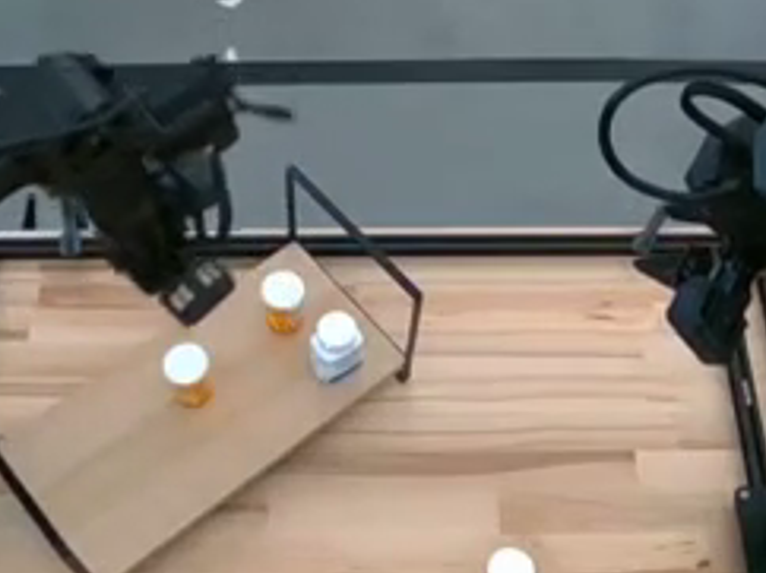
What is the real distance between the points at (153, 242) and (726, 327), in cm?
44.1
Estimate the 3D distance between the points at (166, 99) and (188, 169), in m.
0.102
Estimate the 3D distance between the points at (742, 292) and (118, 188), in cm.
44.3
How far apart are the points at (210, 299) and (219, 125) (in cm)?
13.5
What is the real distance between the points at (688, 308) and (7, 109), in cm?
46.2
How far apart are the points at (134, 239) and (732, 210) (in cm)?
44.7
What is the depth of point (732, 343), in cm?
63.4
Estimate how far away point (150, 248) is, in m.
0.817
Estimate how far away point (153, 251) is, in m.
0.822
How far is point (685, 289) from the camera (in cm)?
62.4
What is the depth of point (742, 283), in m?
0.643
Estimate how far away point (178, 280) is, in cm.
80.8
